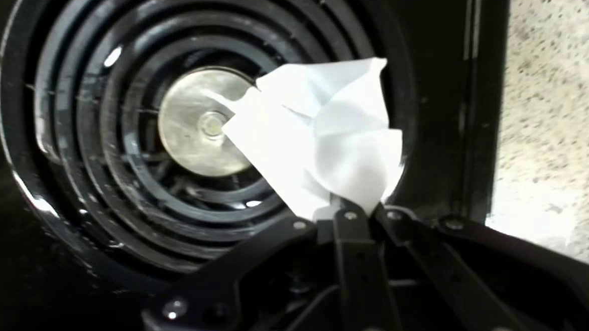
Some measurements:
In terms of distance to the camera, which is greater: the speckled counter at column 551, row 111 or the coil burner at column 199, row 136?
the speckled counter
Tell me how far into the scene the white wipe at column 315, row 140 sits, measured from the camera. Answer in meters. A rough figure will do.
0.15 m
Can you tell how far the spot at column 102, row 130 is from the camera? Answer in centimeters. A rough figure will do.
20 cm
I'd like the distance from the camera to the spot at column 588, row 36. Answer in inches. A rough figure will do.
11 in
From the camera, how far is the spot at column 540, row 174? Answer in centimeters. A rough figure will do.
30 cm
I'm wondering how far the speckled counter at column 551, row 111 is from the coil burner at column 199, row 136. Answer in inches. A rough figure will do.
10 in
